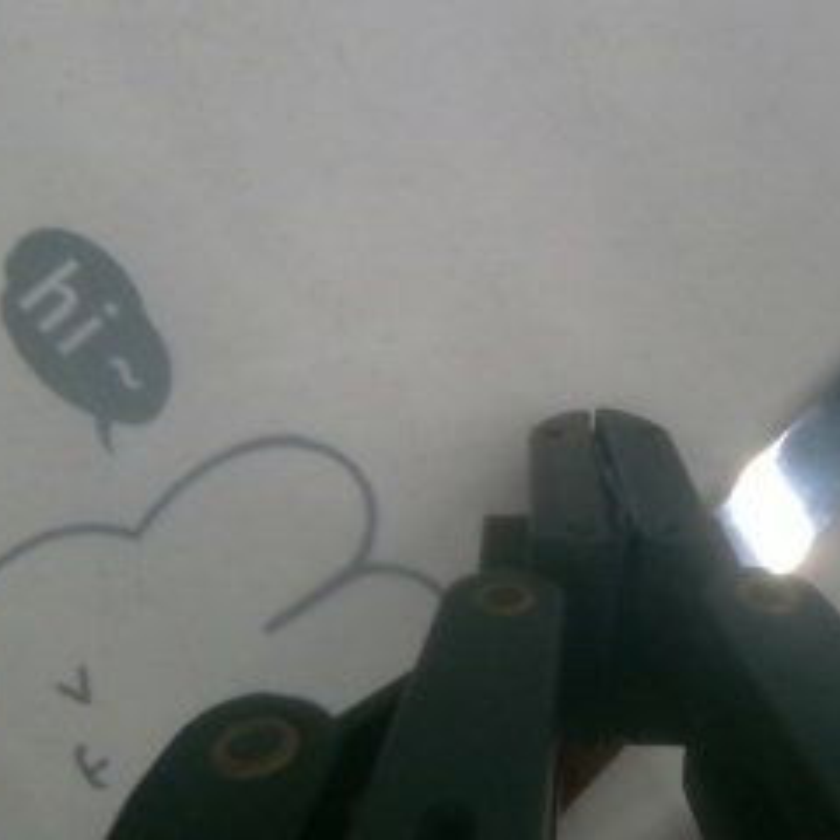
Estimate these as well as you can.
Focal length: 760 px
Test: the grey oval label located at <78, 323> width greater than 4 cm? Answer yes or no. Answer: no
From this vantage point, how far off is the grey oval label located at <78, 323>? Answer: 11.3 cm
